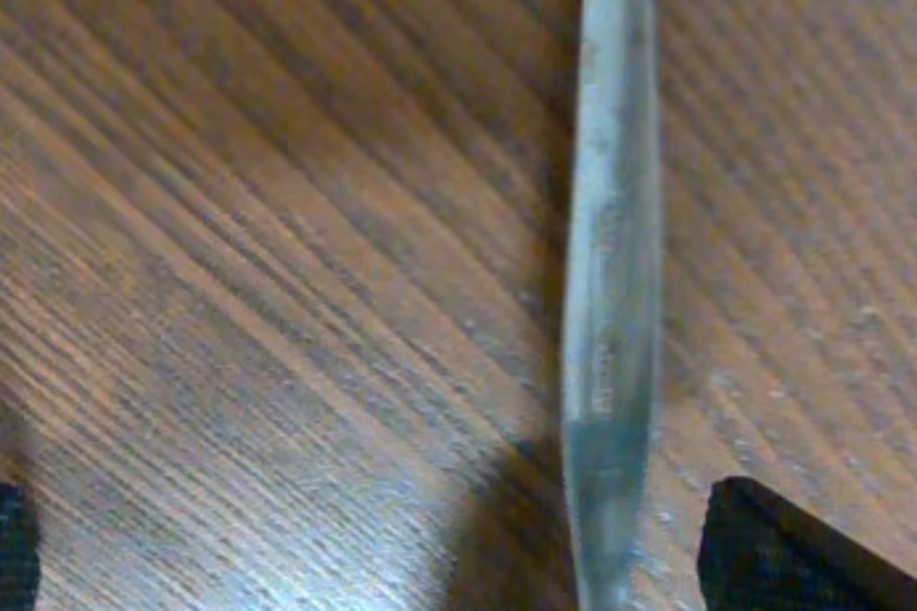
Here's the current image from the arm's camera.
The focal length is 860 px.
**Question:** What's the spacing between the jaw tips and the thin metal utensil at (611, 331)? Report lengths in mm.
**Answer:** Something like 37 millimetres.

